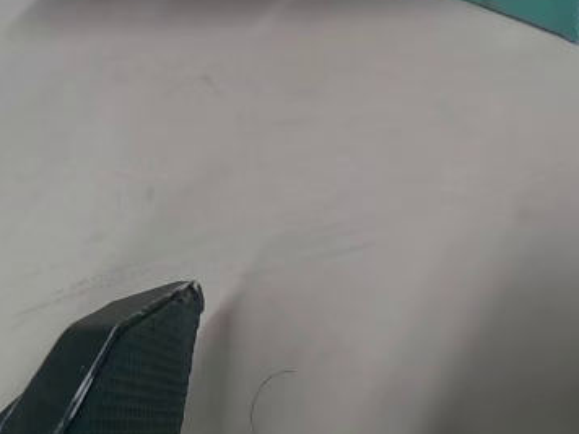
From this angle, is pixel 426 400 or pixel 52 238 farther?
pixel 52 238

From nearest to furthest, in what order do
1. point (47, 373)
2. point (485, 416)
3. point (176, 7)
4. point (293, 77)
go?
point (47, 373), point (485, 416), point (293, 77), point (176, 7)

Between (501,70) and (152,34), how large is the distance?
0.094m

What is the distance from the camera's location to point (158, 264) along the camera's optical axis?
0.126 meters

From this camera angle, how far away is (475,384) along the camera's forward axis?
9.5 centimetres

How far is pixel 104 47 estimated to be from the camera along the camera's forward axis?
6.99 inches

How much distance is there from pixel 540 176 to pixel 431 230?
0.023 metres

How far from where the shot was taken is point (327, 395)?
0.100 meters

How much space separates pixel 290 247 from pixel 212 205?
21mm

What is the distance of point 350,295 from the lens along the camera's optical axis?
111 millimetres

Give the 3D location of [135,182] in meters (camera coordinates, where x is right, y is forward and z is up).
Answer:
(-0.032, 0.142, 0.007)

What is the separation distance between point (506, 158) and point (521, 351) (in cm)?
4.0

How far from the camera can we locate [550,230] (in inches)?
4.22

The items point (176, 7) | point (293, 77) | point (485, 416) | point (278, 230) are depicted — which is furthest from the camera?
point (176, 7)

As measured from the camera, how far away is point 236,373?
107mm

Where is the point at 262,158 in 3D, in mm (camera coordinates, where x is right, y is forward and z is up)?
(-5, 136, 12)

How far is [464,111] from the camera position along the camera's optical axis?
5.08 inches

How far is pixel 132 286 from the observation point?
0.408ft

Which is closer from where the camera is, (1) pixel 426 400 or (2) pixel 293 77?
(1) pixel 426 400

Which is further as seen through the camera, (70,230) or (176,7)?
(176,7)

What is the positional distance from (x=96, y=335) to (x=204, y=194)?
0.202ft

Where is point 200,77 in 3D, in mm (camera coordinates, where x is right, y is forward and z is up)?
(-21, 159, 34)

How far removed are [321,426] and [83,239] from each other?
0.216 feet
